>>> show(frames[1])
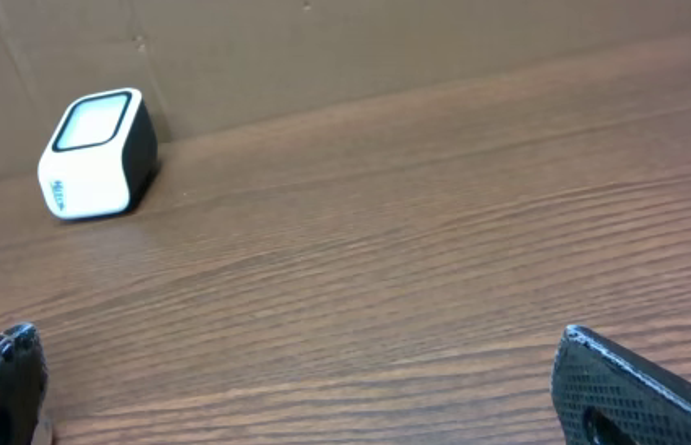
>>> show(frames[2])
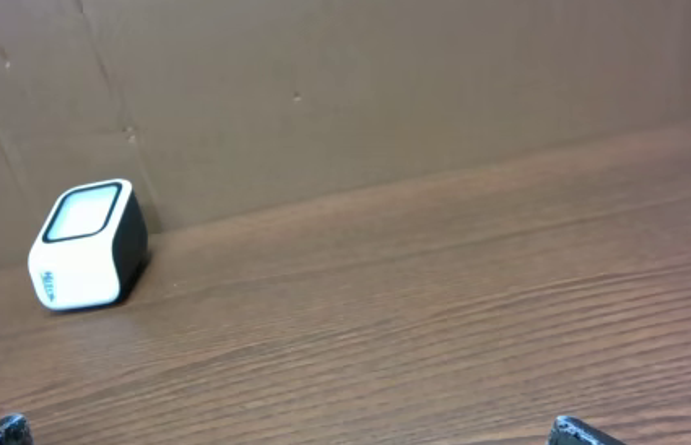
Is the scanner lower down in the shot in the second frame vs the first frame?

Yes

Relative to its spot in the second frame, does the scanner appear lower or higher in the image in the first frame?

Higher

